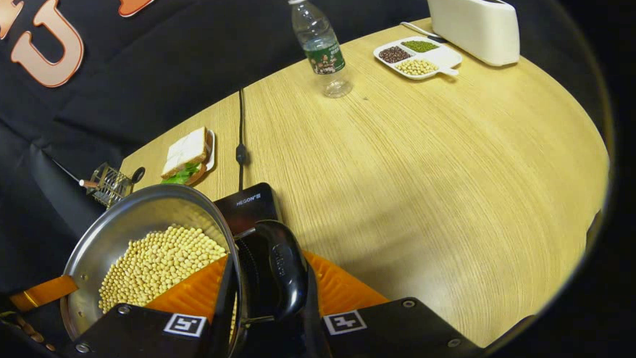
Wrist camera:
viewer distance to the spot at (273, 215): 0.25 meters.
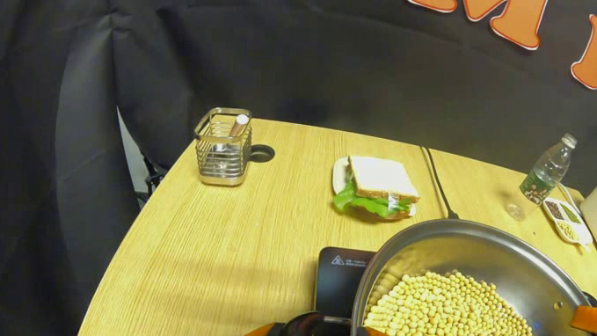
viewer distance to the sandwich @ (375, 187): 0.40 meters.
